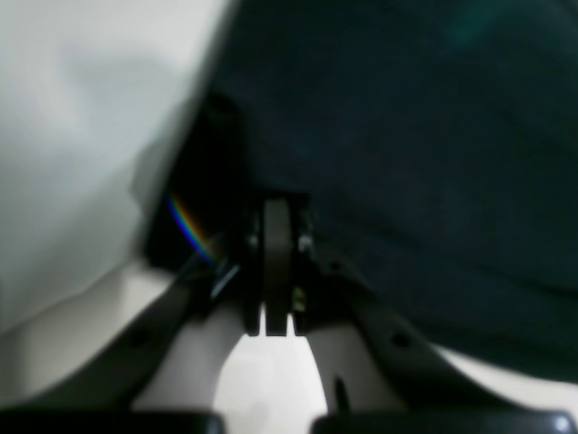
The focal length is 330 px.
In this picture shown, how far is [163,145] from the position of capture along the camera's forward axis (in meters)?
0.138

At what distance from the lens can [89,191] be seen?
12.5 cm

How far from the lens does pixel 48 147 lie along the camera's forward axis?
12.2 centimetres

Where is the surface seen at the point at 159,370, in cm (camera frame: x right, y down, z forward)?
(-2.2, 2.6, 5.5)

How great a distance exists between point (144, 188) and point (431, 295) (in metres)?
0.146

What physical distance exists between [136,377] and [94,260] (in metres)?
0.088

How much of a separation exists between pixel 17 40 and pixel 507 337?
0.877ft

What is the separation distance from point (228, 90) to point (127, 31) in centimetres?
5.0

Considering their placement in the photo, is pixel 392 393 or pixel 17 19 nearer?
pixel 392 393

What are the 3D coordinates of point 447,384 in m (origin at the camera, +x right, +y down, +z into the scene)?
(0.026, 0.027, 0.055)

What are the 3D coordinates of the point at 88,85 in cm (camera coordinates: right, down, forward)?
(-8.3, -5.4, 13.0)

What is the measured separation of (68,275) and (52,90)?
2.91 inches

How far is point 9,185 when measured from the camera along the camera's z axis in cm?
11.7

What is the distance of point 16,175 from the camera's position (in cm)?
11.8

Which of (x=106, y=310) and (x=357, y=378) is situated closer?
(x=357, y=378)

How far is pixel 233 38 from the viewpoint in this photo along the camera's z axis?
0.510 feet

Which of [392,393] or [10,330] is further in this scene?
[10,330]

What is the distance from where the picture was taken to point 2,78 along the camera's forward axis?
0.120 meters

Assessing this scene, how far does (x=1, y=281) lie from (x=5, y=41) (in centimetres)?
9.3

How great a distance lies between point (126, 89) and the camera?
0.135 meters

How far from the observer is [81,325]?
4.69 inches
